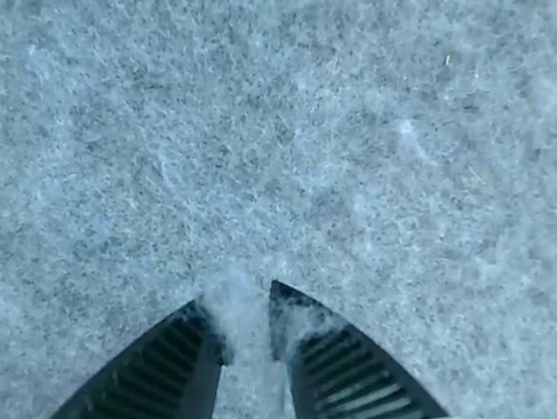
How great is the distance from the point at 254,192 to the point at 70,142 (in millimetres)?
51

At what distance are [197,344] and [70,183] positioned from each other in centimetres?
5.9

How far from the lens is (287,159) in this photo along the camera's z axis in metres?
0.139

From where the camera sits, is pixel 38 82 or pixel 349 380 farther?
pixel 38 82

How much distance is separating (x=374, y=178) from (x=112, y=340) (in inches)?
3.39

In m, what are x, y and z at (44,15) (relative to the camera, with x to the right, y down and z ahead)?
(-0.060, -0.050, 0.132)

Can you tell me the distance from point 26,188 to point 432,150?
0.109m

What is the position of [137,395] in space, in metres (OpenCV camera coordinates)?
(-0.026, 0.034, 0.094)

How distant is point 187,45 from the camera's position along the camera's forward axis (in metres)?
0.134

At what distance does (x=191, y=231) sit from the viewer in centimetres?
14.1

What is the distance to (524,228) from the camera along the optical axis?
5.61 inches

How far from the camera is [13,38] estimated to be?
0.133 m

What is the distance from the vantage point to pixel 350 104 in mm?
137

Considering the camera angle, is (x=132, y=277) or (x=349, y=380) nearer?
(x=349, y=380)

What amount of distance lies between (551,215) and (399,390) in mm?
78

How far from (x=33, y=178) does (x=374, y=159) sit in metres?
0.092

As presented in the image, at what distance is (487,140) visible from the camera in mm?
139

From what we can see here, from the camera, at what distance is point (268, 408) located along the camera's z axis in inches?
5.84

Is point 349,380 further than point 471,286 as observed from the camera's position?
No

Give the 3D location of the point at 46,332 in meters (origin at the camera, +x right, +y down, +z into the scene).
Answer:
(-0.066, 0.035, 0.144)

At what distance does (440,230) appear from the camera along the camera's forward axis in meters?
0.142
